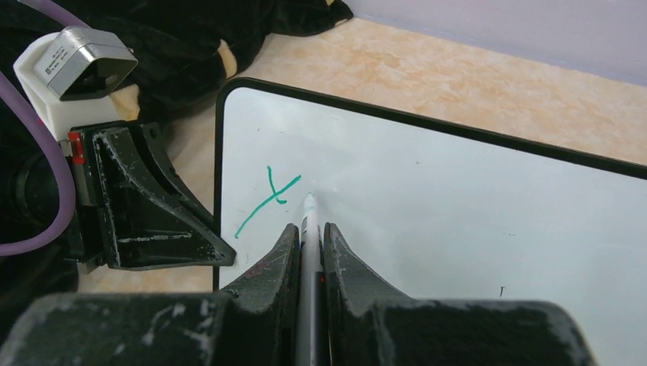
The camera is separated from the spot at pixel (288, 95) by 0.190 m.
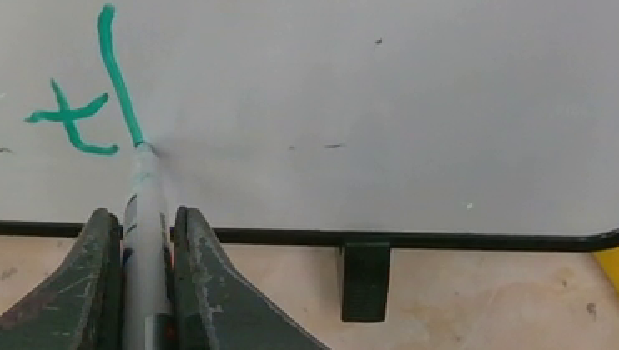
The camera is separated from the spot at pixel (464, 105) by 0.192 m.
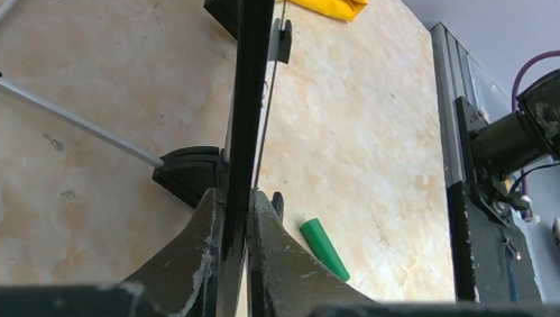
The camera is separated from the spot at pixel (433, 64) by 0.693 m.
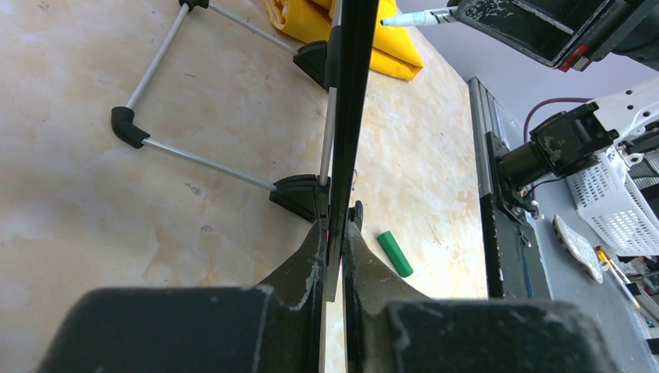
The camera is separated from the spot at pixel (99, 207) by 0.161 m.
